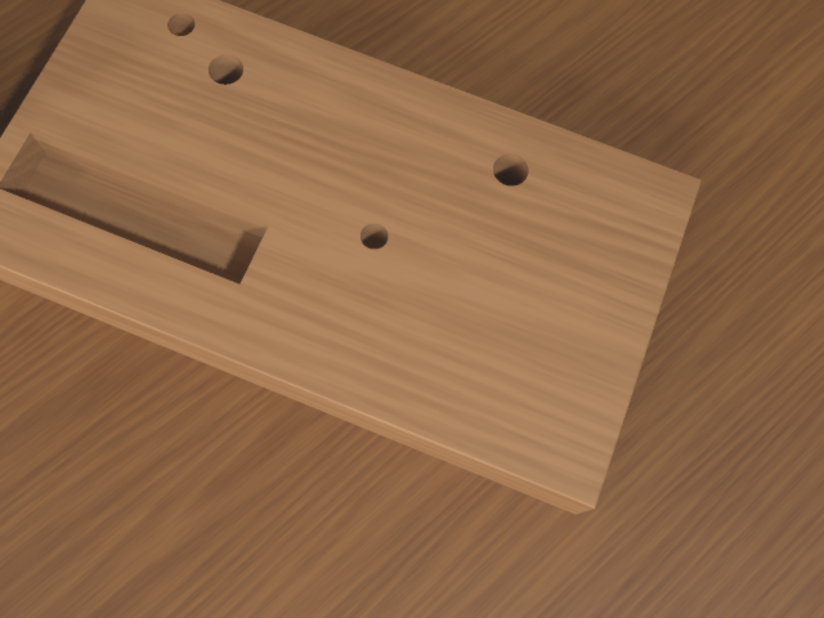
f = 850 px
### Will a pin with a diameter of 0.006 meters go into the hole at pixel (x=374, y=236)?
yes

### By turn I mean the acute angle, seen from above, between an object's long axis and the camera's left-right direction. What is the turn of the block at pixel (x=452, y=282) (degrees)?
22

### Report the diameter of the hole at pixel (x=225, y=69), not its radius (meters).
0.011

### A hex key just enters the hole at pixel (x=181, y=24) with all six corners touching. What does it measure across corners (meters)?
0.009

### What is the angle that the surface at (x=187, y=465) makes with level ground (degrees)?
0

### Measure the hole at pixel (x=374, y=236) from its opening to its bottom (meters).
0.011

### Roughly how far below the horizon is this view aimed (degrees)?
73

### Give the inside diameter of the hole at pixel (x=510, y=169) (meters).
0.011

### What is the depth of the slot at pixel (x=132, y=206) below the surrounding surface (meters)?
0.013

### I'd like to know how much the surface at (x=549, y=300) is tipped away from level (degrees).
0

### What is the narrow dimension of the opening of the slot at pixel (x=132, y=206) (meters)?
0.020

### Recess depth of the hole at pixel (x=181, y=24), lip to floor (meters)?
0.008

